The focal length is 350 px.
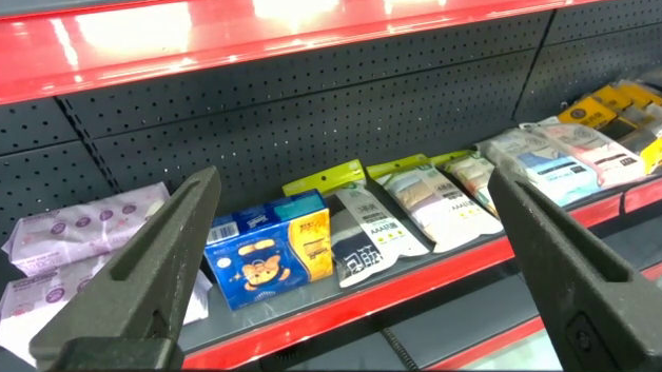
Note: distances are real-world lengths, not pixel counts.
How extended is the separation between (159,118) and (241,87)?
0.427 feet

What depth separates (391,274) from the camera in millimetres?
529

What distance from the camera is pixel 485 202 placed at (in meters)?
0.612

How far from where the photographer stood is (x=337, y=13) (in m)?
0.221

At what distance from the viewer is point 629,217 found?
3.564 feet

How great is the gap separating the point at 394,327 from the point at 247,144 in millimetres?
593

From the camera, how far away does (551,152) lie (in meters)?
0.672

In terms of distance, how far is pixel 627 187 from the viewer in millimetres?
647

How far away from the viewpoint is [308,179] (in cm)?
66.1

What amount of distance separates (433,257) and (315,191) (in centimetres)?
22.8

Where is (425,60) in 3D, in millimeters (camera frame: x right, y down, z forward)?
(170, -225, 622)

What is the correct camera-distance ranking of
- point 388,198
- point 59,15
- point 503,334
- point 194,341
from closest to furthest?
point 59,15 < point 194,341 < point 388,198 < point 503,334

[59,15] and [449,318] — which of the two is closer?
[59,15]

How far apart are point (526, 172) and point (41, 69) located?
25.73 inches

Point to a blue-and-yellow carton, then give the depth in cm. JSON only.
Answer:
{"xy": [266, 255], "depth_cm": 44.6}

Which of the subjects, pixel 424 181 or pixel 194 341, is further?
pixel 424 181

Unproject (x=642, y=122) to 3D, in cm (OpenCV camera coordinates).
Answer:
(66.4, -13.5, 73.5)

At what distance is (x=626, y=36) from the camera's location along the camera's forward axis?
775 millimetres
